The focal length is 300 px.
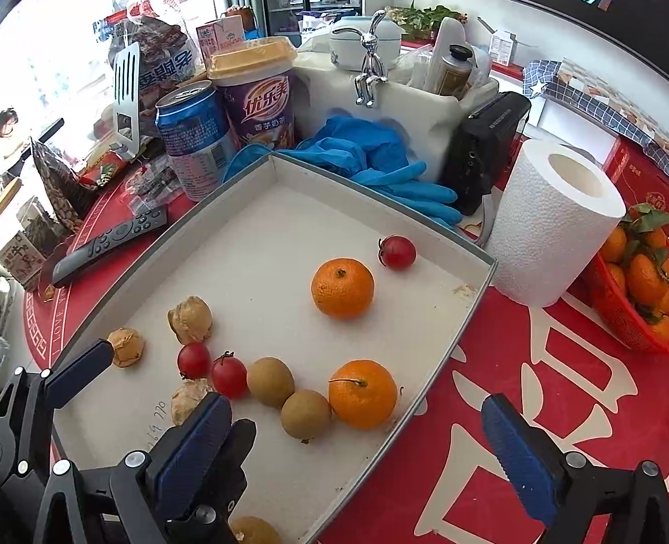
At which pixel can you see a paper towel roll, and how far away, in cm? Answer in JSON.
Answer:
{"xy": [549, 221], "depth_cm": 13.9}

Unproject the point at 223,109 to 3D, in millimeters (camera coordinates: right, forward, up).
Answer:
(-100, 232, 147)

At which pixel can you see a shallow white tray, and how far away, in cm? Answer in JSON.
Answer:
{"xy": [470, 286], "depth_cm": 19.9}

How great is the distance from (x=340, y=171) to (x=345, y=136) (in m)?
0.040

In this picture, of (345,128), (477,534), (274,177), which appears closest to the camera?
(477,534)

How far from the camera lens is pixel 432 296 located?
0.648 feet

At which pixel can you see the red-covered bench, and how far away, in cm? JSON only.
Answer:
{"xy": [573, 414], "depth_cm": 14.0}

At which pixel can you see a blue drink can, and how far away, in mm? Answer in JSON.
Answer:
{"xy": [195, 137], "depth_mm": 223}

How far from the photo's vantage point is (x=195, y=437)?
7.4cm

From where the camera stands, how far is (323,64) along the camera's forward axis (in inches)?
9.60

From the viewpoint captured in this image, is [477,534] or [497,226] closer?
[477,534]

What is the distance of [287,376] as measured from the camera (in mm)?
153

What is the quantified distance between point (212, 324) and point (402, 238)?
0.142 m

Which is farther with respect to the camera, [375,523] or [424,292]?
[424,292]

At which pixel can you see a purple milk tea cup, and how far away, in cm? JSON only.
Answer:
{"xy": [261, 103], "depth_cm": 23.6}

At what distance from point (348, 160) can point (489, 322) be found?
15.4cm

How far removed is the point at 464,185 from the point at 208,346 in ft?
0.741

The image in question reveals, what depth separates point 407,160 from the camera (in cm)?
23.9

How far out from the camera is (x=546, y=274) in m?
0.164

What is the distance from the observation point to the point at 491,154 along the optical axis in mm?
191

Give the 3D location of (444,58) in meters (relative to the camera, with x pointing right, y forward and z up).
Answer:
(0.074, 0.170, 0.158)

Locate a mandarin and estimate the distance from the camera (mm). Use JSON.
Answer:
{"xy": [363, 400], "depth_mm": 134}

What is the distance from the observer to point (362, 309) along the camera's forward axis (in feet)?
0.582
